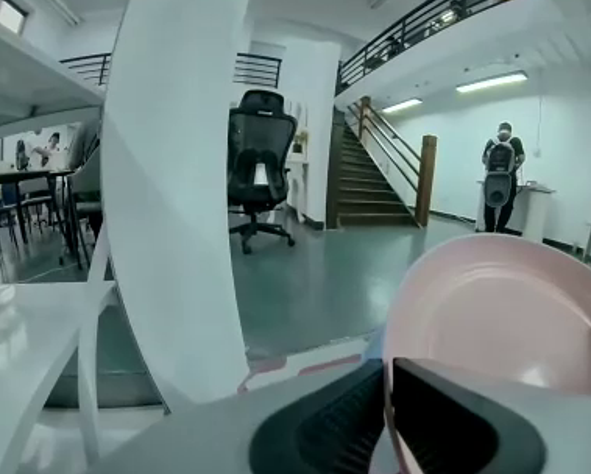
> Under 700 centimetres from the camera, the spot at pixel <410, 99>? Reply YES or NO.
YES
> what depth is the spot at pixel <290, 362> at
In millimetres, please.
245 millimetres
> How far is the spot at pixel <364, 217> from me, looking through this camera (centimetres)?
283.7 centimetres
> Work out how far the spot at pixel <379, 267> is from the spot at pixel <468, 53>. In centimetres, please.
304.7 centimetres
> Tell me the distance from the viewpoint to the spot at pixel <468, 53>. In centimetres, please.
199.7 centimetres
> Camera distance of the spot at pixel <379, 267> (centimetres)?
153.3 centimetres
